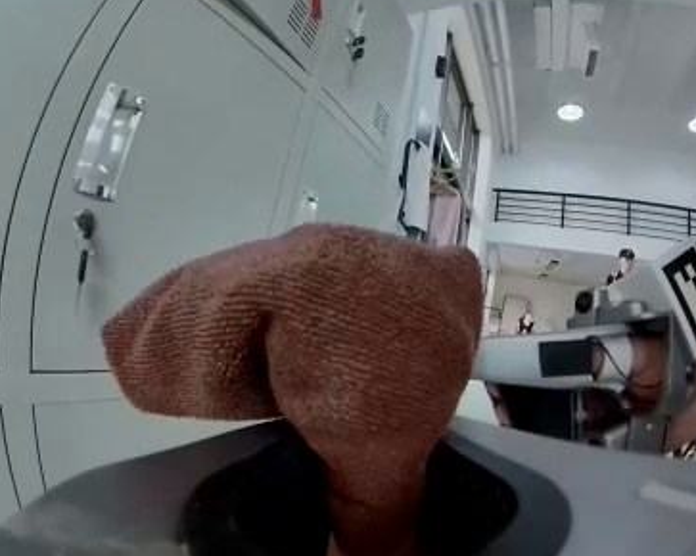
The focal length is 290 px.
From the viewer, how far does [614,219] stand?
4.030 meters

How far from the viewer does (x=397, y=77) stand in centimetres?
64.9

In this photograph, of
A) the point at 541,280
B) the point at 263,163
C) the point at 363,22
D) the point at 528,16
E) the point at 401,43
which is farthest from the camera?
the point at 541,280

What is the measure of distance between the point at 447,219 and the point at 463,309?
1340mm

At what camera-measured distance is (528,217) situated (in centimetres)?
500.7

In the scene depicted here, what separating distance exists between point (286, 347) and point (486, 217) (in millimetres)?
5887

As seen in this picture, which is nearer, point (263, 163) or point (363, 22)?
point (263, 163)

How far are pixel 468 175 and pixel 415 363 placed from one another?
5.412 metres

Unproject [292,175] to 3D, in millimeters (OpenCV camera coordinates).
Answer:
(-85, -156, 421)

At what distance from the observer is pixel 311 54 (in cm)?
39.6

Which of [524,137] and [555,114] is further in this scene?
[524,137]

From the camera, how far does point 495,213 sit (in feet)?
17.714

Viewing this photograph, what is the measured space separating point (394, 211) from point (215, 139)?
973 mm

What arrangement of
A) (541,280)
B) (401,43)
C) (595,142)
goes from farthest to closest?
(541,280) > (595,142) > (401,43)

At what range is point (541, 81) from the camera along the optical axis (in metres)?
3.646

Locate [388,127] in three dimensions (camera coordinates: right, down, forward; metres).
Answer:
(0.097, -0.364, 0.644)

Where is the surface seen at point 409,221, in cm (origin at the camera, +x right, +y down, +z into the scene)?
(27.5, -25.2, 126.1)

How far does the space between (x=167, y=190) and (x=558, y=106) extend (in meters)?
6.087

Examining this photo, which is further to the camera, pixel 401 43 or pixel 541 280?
pixel 541 280

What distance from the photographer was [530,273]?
578.2cm

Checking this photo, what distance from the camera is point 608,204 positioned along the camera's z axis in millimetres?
4248

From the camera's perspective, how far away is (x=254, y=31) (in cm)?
30.3

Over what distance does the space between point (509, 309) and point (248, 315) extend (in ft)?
22.611
